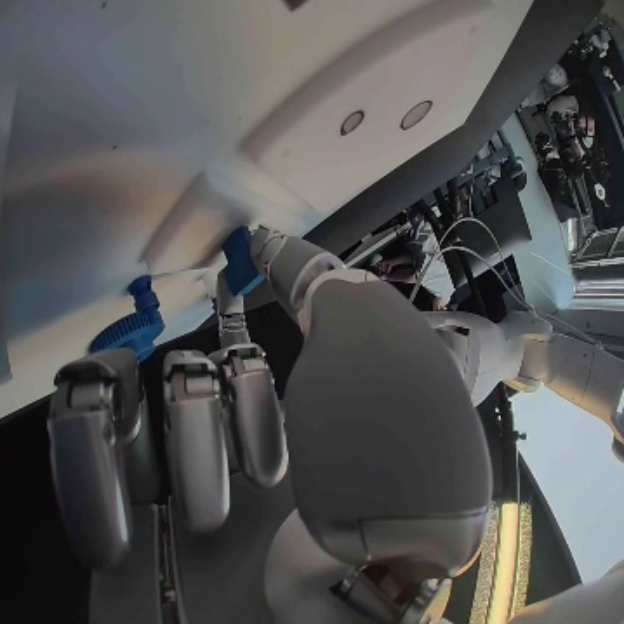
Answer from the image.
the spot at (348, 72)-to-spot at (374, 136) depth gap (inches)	1.9
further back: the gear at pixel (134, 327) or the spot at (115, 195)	gear at pixel (134, 327)
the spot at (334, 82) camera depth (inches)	2.7
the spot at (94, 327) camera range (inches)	4.3
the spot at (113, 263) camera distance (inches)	3.2
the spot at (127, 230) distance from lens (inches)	2.8
